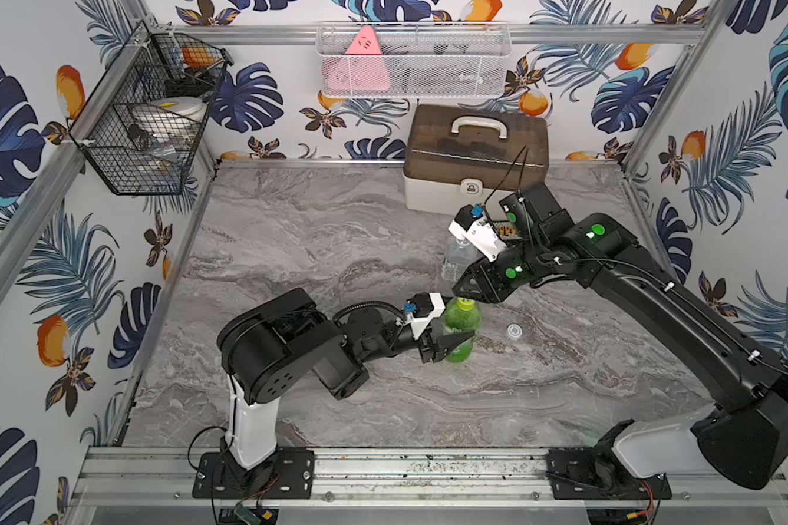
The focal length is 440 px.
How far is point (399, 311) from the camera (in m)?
0.691
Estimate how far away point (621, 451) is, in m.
0.637
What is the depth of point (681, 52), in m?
1.006
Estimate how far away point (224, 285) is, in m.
1.002
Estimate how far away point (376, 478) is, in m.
0.772
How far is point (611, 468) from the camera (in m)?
0.661
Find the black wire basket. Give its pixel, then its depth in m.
(141, 130), 0.841 m
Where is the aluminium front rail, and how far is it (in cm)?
(432, 475), 77.2 cm
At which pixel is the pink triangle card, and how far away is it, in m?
(362, 68), 0.914 m
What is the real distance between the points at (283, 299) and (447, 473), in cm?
46.6
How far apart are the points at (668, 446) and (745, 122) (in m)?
0.654
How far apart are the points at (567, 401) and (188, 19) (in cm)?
110.2
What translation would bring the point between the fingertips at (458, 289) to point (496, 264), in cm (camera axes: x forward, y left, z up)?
-8.6, -4.5, 5.3
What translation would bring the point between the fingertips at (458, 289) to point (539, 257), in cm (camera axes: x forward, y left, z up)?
-17.9, -7.8, 7.2
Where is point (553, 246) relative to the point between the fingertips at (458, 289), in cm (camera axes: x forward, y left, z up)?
-19.1, -9.2, 8.7
